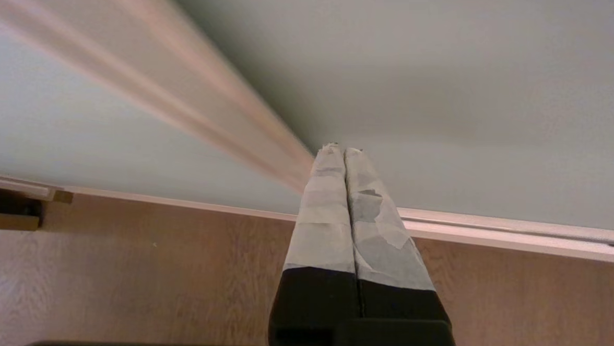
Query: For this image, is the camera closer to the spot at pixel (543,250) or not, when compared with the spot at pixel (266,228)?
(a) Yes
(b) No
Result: a
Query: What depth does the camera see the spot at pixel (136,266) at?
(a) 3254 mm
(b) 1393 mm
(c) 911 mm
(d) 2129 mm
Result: c
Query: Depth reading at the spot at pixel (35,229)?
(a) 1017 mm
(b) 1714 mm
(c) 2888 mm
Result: a
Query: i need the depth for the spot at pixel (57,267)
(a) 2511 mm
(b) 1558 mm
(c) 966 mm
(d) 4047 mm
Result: c
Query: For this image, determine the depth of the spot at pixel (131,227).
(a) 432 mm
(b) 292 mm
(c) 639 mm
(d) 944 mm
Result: d
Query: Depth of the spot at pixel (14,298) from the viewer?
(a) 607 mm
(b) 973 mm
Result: b
